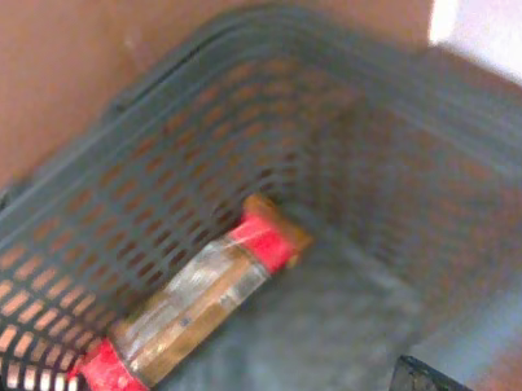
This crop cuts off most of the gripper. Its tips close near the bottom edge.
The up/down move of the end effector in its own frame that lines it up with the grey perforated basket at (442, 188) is 1.3 inches down.
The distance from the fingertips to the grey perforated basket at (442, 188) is 11.3 inches.
